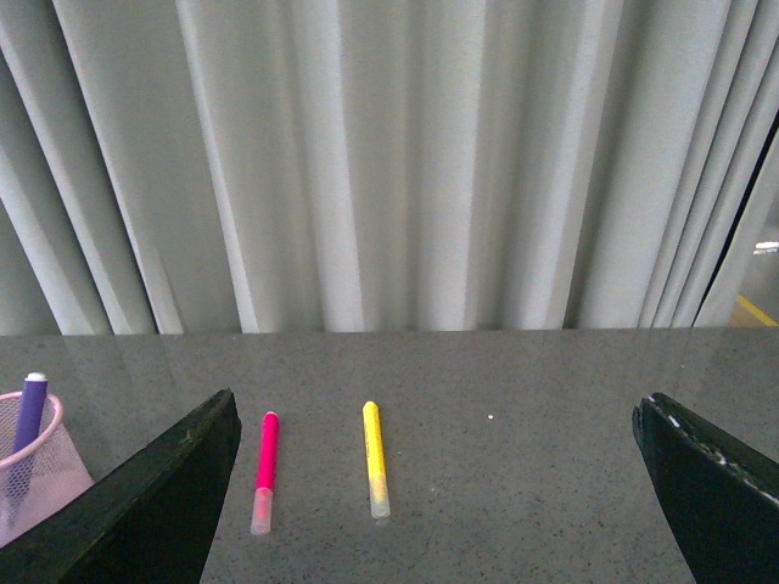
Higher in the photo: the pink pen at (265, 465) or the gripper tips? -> the gripper tips
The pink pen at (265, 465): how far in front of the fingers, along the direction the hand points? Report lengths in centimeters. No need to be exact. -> about 23 centimeters
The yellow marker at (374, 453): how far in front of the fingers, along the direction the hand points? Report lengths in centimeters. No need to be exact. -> about 25 centimeters
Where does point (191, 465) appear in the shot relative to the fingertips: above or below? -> below
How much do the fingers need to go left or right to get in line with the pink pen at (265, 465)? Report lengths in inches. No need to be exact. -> left: 5 inches
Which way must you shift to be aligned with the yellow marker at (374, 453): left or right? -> left
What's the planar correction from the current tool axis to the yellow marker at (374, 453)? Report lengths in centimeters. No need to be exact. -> left: 2 centimeters, then down: 29 centimeters
